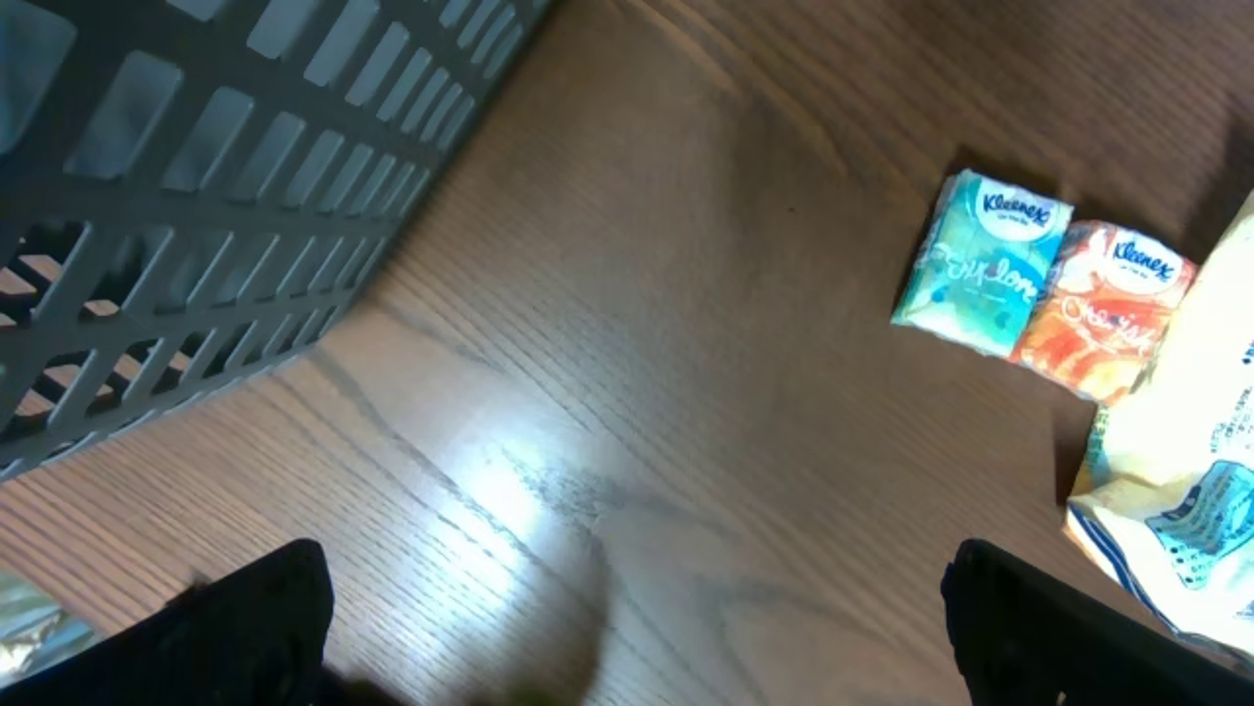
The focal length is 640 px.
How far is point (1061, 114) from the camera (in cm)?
30.3
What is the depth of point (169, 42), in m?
0.11
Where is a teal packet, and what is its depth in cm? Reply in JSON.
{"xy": [1000, 226], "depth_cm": 28.1}
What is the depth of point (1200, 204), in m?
0.30
